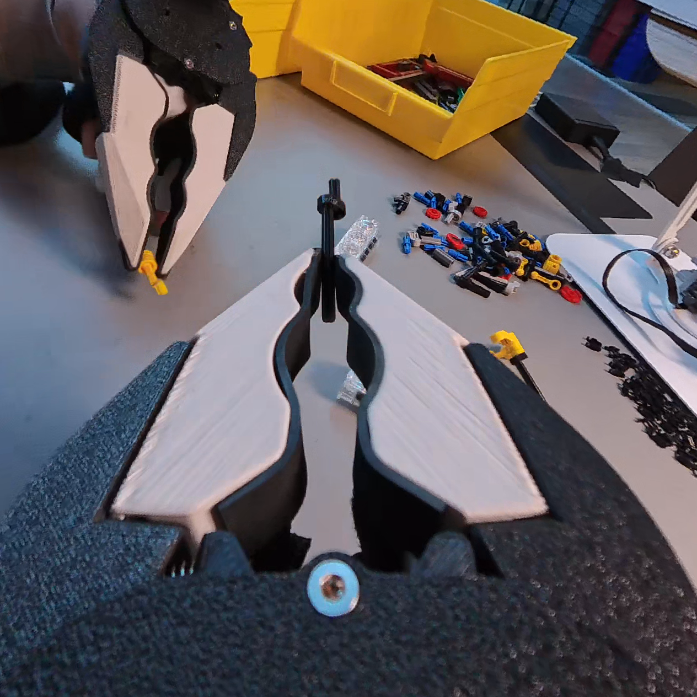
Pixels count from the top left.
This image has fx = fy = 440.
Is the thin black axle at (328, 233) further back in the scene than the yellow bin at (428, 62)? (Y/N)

N

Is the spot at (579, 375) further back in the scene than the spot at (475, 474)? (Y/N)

Y

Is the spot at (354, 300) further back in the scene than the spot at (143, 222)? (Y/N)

N

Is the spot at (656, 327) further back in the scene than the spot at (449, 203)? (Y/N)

N

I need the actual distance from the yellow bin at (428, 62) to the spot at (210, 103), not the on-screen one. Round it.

46 cm

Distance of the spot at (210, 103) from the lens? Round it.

24 cm

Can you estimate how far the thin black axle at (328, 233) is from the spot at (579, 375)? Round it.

21 cm

